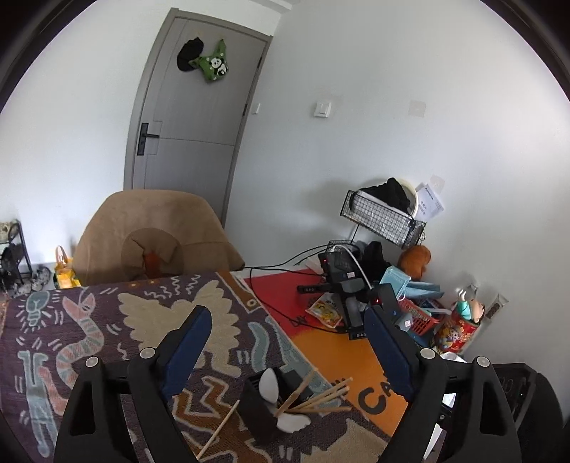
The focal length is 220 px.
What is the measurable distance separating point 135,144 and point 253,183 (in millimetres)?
910

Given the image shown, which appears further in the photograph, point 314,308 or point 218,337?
point 314,308

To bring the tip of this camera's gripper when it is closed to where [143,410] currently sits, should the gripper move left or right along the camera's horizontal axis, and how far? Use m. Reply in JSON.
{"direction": "left", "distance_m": 0.045}

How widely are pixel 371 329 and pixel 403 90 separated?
907mm

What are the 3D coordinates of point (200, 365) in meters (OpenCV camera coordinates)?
(-0.152, 0.206, 0.325)

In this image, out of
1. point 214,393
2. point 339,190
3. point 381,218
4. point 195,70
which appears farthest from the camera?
point 195,70

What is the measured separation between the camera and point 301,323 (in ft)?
1.647

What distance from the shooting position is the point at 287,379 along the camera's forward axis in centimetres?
22.9

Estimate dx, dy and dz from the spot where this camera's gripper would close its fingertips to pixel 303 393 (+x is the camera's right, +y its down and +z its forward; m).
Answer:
(0.020, 0.134, 0.083)

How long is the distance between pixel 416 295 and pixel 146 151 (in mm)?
1708

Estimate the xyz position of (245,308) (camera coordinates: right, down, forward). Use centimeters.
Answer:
(-9.5, 14.1, 49.2)

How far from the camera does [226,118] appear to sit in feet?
4.641

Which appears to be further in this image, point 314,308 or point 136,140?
point 136,140

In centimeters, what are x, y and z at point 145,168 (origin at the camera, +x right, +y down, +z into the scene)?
(-100.0, -56.4, 124.6)

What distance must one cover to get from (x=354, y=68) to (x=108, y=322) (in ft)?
4.160

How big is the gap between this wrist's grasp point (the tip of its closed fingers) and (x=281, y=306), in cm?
42.7

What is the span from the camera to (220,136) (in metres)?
1.473

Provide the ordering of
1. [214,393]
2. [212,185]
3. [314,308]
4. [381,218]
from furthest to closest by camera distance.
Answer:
[212,185] → [381,218] → [314,308] → [214,393]

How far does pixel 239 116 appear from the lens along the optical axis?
1.467 meters

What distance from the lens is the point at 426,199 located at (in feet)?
2.003

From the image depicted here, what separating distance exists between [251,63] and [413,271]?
1760 mm

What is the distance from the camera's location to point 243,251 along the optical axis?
5.337 feet

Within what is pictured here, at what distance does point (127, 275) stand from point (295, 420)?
64.0cm

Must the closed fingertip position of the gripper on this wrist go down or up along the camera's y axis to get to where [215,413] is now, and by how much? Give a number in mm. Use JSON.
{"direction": "down", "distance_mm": 220}

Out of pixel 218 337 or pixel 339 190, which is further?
pixel 339 190

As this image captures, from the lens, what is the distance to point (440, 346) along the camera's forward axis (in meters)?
0.458

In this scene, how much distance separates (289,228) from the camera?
1189mm
